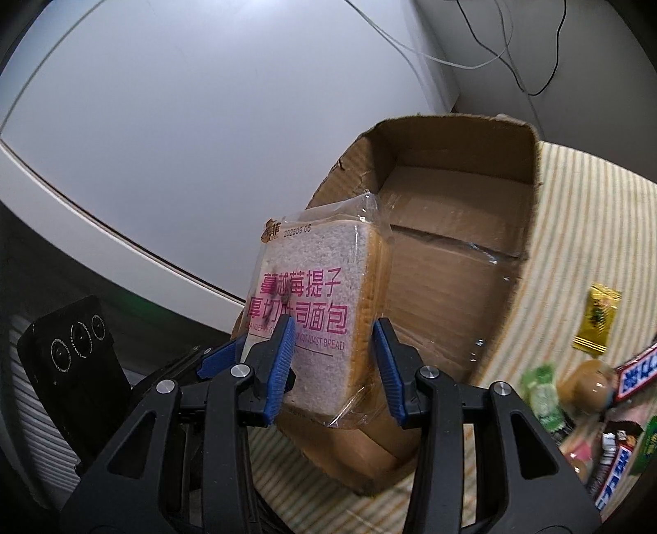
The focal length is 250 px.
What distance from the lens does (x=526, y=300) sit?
0.136 meters

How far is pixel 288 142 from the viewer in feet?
0.850

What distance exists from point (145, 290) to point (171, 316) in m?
0.052

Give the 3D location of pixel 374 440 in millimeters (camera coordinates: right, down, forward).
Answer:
(32, 129, 146)

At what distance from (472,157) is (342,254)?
168 millimetres

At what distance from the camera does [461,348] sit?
0.148 m

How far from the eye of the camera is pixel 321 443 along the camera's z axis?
0.420ft

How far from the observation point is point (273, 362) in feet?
0.281

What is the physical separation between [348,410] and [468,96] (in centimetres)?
65.4

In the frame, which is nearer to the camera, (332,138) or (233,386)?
(233,386)

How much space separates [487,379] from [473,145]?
7.33 inches

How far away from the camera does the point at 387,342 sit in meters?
0.097

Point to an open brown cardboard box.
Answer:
(530, 205)

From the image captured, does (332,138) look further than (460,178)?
Yes

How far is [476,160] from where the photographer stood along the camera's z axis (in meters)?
0.190

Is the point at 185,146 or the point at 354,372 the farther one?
the point at 185,146

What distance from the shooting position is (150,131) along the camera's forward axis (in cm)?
16.3

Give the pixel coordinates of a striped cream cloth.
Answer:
(575, 226)

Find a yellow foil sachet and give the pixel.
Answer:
(598,325)

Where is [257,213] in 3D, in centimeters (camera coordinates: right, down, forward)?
(-7.9, -5.1, 26.5)
